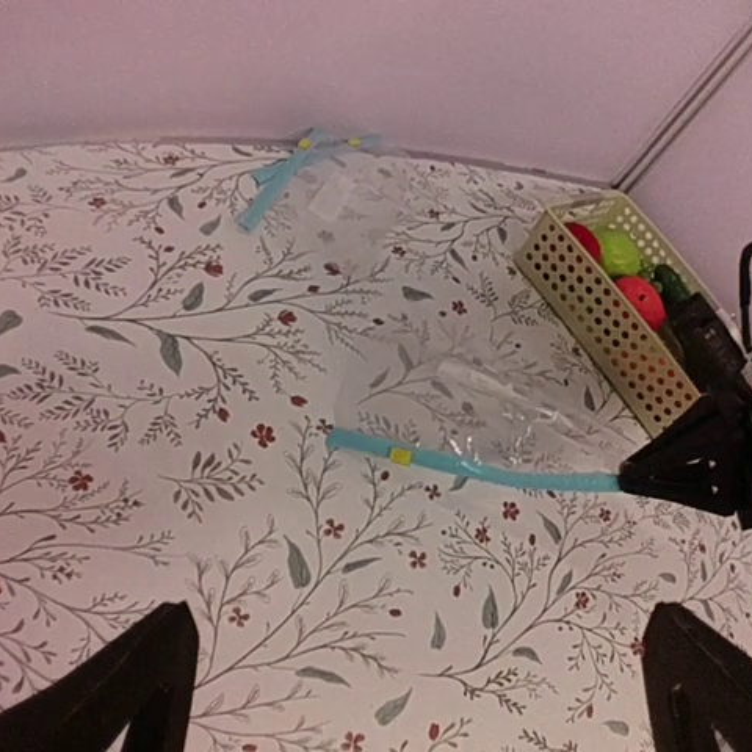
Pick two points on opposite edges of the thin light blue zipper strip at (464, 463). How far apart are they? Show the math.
Real size: about 20.5 cm
Opposite edges: (327, 441), (619, 490)
Apparent size = sqrt((619 - 327)^2 + (490 - 441)^2) = 296 px
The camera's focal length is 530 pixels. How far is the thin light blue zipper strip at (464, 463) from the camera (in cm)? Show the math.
Depth = focal length * real size / apparent size = 530 * 20.5 / 296 = 36.7 cm
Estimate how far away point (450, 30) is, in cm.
51.3
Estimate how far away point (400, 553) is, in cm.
35.0
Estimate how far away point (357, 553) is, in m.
0.337
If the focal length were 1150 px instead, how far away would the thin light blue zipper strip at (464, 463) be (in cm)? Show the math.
Depth = focal length * real size / apparent size = 1150 * 20.5 / 296 = 79.6 cm
